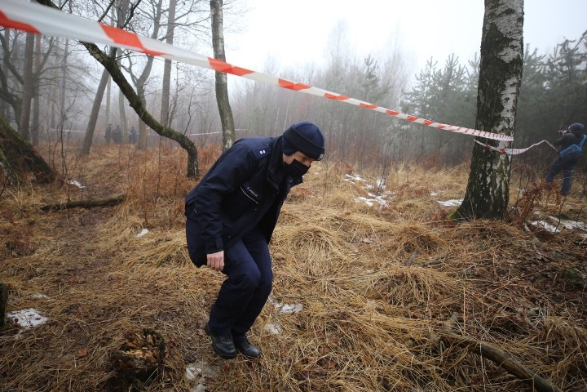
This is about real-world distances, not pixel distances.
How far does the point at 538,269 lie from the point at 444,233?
1188 millimetres

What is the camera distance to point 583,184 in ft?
24.9

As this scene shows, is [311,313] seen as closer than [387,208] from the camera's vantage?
Yes

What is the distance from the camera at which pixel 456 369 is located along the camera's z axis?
2.18 meters

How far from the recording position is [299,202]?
5.99 metres

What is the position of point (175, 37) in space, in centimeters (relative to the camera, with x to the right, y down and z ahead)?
(-456, -609, 1108)

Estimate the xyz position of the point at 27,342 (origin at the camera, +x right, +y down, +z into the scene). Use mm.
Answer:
(-1979, 1088, 1978)

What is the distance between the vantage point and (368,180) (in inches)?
355

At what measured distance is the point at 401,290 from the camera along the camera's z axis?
300 centimetres

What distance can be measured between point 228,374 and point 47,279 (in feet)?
7.79

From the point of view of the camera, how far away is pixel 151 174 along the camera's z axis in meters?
5.88

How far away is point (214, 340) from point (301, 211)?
3.34 m

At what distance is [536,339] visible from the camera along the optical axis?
2.33 m

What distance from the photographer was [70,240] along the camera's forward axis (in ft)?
12.8

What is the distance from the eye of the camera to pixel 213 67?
1.95m

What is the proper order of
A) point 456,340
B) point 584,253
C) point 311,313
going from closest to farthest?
point 456,340, point 311,313, point 584,253

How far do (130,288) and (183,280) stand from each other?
0.53 metres

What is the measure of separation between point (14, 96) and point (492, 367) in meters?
15.5

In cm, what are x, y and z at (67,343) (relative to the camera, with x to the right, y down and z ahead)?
(-172, 112, 204)

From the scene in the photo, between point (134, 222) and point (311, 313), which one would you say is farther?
point (134, 222)

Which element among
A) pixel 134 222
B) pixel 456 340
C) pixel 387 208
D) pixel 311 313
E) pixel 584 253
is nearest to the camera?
pixel 456 340

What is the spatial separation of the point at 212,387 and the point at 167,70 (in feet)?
40.4

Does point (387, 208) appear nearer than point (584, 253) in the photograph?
No
